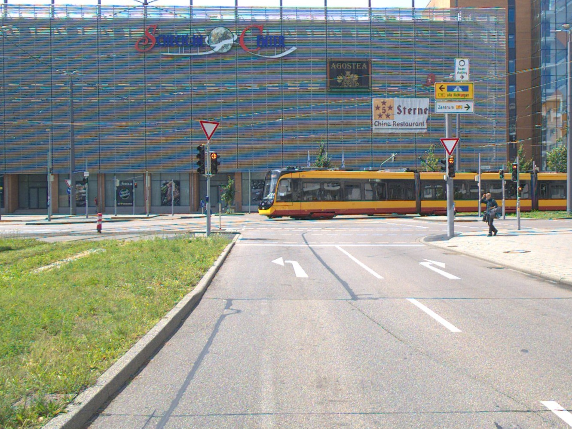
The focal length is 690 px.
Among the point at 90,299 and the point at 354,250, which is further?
the point at 354,250

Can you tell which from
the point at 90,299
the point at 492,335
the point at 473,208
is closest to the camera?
the point at 492,335

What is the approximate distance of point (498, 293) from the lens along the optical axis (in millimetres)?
11828

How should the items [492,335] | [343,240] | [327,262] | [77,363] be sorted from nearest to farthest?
[77,363] → [492,335] → [327,262] → [343,240]

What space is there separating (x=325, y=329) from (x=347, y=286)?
15.0 feet

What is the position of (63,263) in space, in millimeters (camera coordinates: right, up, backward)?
(-5061, -1064, -16342)

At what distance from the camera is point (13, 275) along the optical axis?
503 inches

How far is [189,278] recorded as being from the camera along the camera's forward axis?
41.7 feet

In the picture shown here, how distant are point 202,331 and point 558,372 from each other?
4081 millimetres

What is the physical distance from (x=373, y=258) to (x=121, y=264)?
265 inches

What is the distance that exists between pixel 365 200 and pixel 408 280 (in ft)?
123

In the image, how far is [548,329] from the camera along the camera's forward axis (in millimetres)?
8340

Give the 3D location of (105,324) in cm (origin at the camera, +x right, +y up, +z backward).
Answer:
(-205, -120, -815)

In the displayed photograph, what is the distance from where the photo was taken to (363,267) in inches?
646

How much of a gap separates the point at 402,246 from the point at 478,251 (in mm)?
3923

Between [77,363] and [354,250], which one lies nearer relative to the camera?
[77,363]

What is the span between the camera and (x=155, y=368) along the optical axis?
6490 millimetres

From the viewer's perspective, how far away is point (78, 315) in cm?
890

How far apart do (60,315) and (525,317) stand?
6.01 m

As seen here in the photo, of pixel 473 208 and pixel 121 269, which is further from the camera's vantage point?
pixel 473 208

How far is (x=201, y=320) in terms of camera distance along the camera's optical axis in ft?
29.8

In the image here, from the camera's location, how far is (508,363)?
6632mm

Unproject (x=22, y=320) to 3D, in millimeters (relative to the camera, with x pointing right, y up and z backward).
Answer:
(-3008, -1162, -8271)
